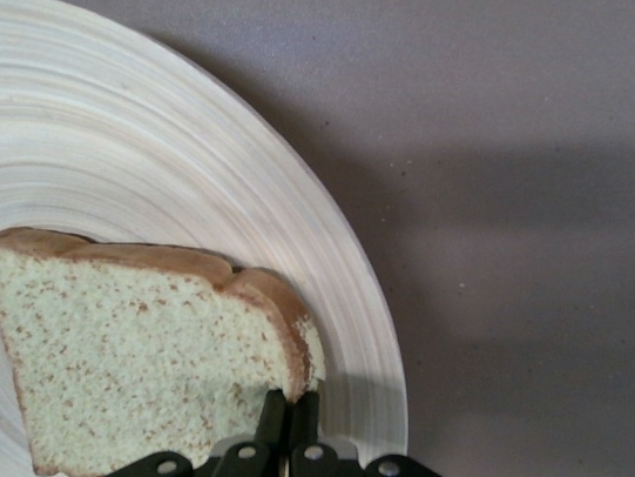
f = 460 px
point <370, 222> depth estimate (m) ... 0.182
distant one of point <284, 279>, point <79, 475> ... point <79, 475>
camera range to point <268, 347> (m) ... 0.145
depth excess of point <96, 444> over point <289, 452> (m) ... 0.055
